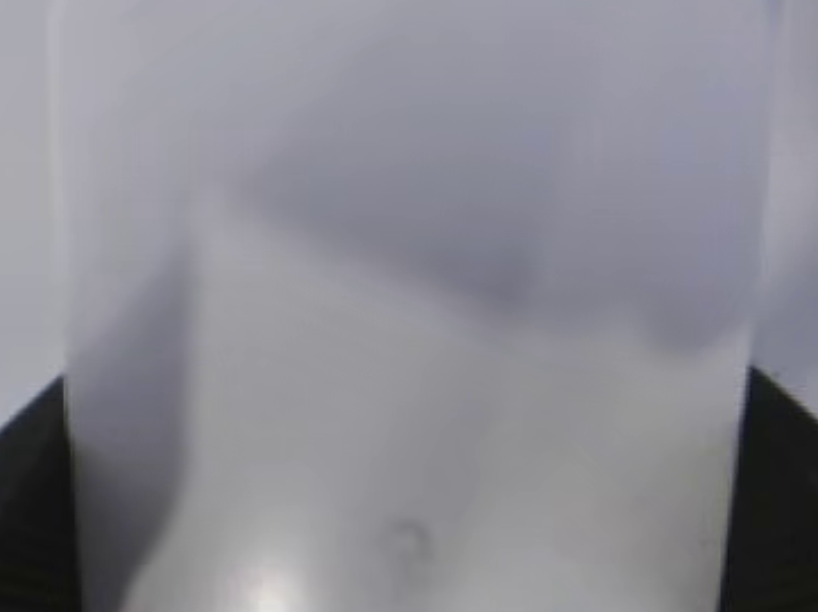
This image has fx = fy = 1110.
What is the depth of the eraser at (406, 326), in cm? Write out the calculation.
True size ≈ 6.0 cm
Edge pixels: (71, 326), (751, 326)
Size in pixels = 751 - 71 = 680 px
Distance from the camera = focal length * true size / size in pixels = 1110 * 6.0 / 680 = 9.8 cm
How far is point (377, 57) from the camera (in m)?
0.094
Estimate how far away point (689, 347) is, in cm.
10.0
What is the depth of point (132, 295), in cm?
9.7
